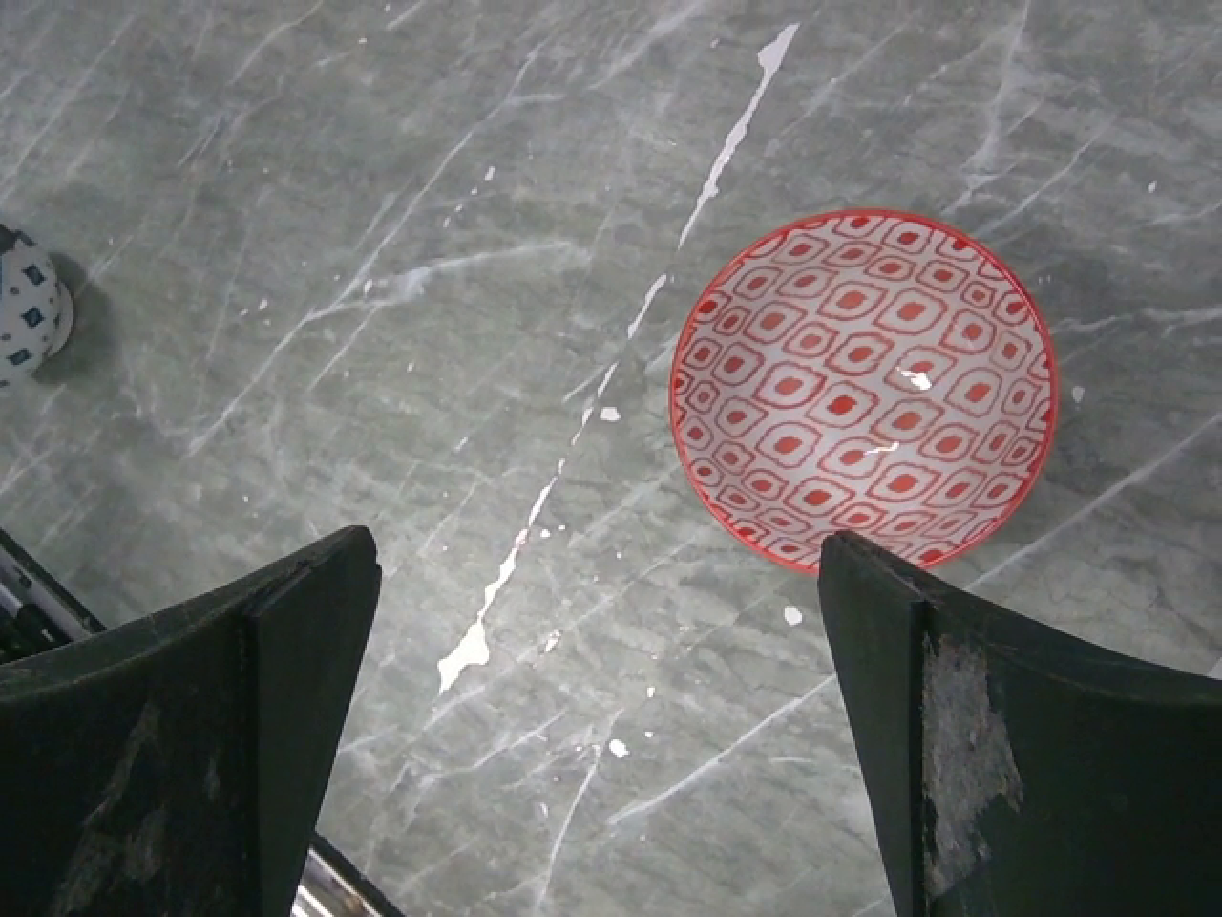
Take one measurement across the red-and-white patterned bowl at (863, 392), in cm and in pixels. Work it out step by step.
Real span: about 11.8 cm
Opposite edges: (668, 397), (1057, 384)
Span in pixels = sqrt((1057 - 668)^2 + (397 - 384)^2) = 389 px
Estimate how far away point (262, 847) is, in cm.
9.9
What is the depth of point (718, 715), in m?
0.304
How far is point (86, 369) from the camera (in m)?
0.437
